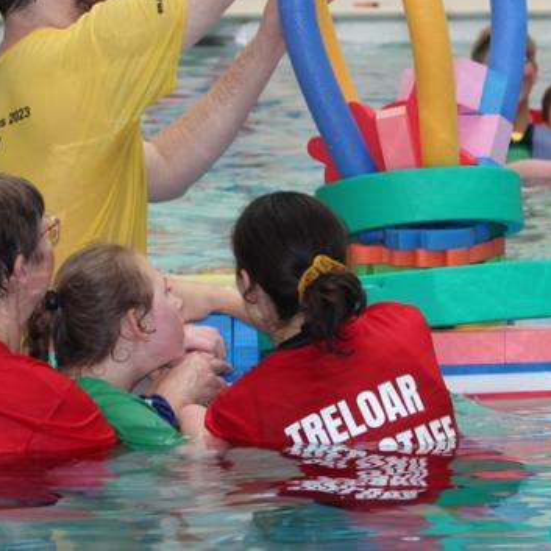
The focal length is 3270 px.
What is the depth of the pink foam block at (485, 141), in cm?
844.7
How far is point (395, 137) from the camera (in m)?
8.155
